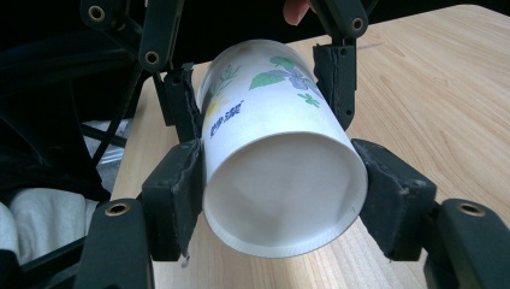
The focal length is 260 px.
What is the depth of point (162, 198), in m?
0.07
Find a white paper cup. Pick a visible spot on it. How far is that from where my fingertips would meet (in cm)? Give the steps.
Where the fingertips would meet: at (275, 159), depth ≈ 11.2 cm
White paper cup: at (285, 174), depth ≈ 7.7 cm
Forward = object depth - fingertip depth = 7.7 - 11.2 = -3.5 cm
Right of the fingertips ≈ 0.0 cm
Down from the fingertips ≈ 0.2 cm
Straight-line distance = √(forward² + right² + down²) = √((-3.5)² + 0.0² + 0.2²) = 3.5 cm
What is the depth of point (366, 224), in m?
0.09
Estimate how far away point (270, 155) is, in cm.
7.4
